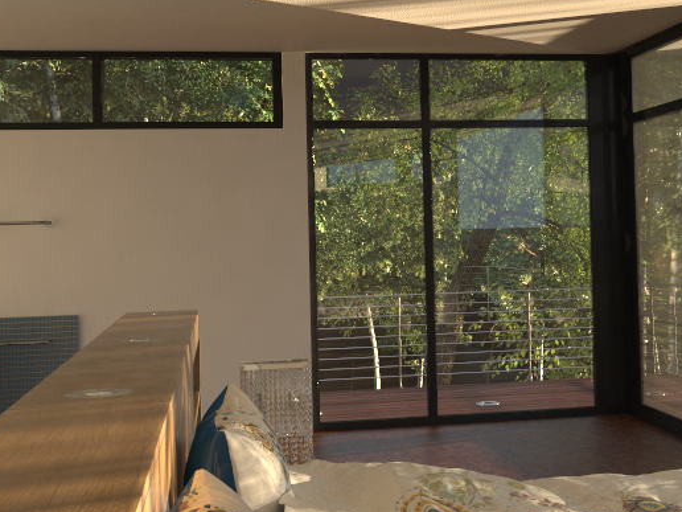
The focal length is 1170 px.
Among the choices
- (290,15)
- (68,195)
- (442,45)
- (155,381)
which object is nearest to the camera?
(155,381)

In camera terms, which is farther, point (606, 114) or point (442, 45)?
point (606, 114)

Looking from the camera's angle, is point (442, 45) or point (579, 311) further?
point (579, 311)

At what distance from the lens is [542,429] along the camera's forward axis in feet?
24.6

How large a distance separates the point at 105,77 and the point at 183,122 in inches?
21.9

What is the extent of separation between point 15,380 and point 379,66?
302 centimetres

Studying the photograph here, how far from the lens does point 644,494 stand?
9.69 ft

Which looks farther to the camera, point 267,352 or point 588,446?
point 267,352

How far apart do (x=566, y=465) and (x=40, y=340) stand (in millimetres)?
3312

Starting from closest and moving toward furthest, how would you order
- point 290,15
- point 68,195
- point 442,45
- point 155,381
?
point 155,381 < point 290,15 < point 442,45 < point 68,195

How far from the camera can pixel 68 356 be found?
7.47m

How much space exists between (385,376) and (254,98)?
79.3 inches

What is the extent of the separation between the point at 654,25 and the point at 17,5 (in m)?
3.86

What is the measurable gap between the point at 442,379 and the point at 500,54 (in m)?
2.22

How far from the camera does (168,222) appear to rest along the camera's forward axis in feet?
24.7

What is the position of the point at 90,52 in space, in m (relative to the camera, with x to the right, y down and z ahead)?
(-1.57, -1.29, 7.55)

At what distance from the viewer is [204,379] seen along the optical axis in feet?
24.9

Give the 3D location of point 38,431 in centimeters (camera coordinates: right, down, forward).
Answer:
(-51, 30, 207)

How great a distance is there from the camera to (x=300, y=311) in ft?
25.0

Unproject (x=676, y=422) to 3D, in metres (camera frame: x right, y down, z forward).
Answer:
(2.05, 1.02, 7.05)

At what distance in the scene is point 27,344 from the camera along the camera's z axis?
736 centimetres

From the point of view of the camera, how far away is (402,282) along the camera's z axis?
307 inches

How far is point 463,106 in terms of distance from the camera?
25.7 ft
